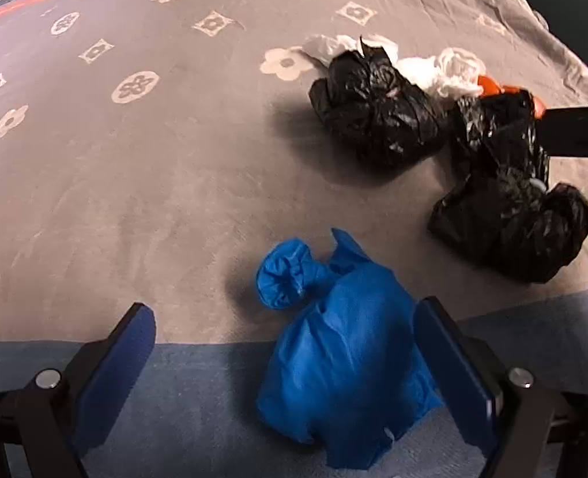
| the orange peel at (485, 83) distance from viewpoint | 7.9 inches |
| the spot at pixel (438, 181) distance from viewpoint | 7.8 inches |
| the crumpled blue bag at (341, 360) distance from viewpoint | 4.4 inches |
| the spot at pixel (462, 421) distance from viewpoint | 3.0 inches |
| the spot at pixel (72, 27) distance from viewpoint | 13.0 inches |
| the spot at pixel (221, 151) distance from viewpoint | 8.6 inches |
